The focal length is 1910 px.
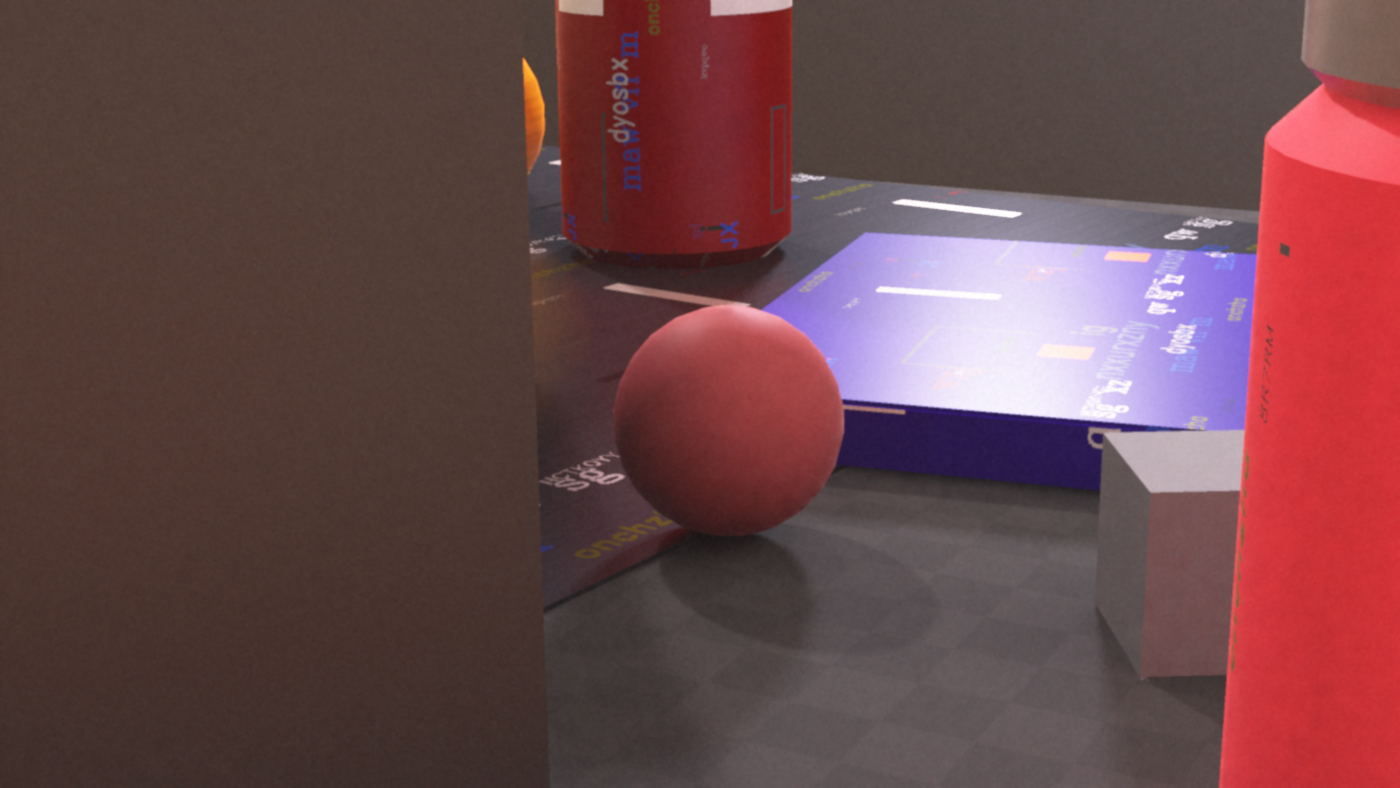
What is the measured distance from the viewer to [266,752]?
18.8cm

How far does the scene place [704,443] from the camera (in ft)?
1.10

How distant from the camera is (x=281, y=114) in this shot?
17.1 centimetres

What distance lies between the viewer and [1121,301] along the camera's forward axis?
475 mm

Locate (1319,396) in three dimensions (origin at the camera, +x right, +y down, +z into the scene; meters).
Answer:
(0.052, 0.000, 0.161)

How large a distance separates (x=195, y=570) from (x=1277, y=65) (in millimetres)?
2575

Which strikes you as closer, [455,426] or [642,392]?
[455,426]

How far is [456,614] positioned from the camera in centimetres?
18.8

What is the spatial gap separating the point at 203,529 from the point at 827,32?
2931 millimetres

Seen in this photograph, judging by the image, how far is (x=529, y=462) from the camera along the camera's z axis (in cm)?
18.5

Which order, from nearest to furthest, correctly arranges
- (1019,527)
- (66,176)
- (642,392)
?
(66,176) < (642,392) < (1019,527)

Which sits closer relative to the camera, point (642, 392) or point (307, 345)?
point (307, 345)

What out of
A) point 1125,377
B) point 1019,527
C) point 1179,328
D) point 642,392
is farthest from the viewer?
point 1179,328

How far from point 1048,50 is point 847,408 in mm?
2499

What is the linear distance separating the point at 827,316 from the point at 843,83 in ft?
8.63

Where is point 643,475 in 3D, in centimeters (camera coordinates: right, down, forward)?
(-1.0, 1.5, 34.5)

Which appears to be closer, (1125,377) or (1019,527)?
(1019,527)

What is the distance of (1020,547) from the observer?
13.94 inches

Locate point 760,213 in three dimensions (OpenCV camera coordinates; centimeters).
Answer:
(1.8, -5.5, 58.3)

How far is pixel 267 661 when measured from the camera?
0.18 metres

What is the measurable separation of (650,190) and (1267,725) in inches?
16.24

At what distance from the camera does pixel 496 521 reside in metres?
0.19

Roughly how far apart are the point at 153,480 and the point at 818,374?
0.18 metres
